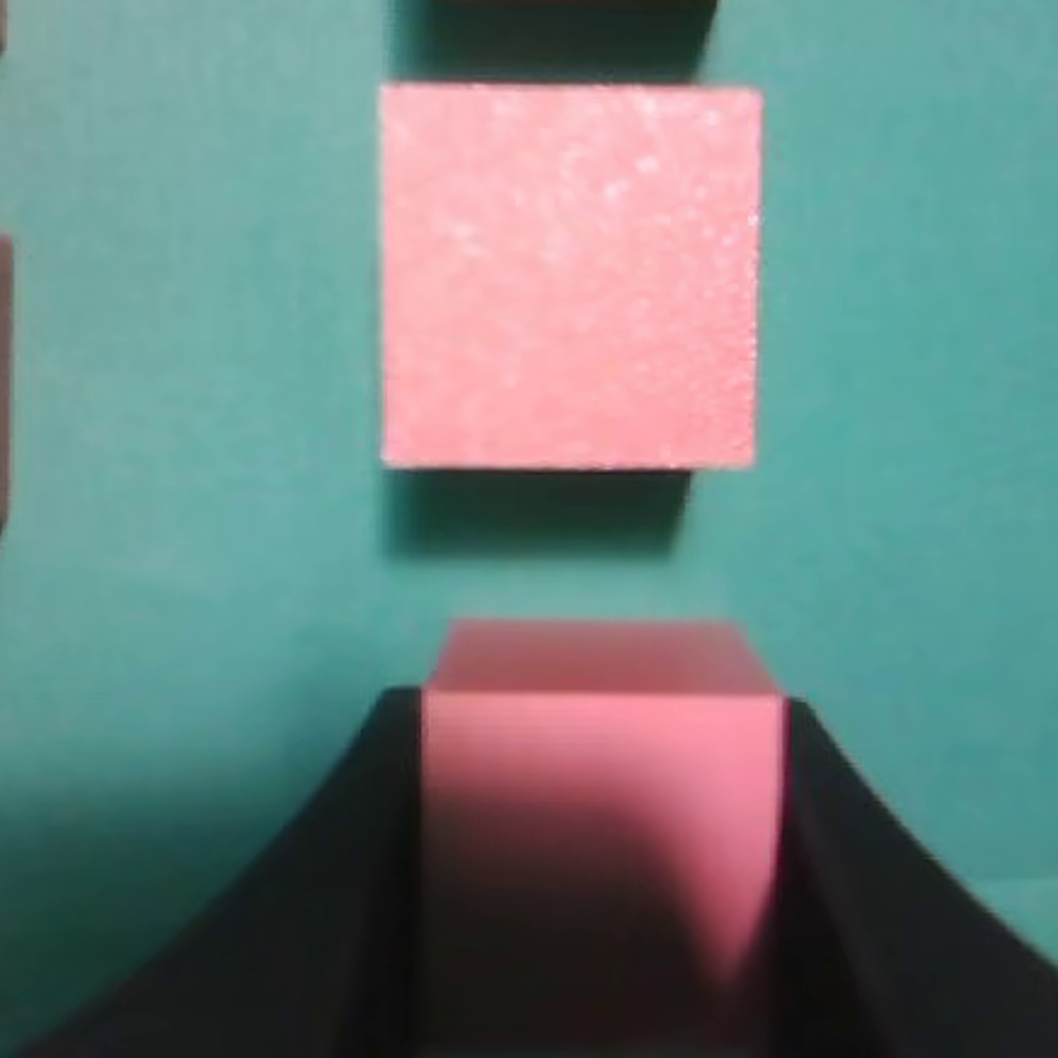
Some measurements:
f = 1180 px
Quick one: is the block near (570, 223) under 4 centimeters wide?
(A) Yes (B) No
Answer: (A)
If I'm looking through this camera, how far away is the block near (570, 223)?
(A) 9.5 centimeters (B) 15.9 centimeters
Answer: (A)
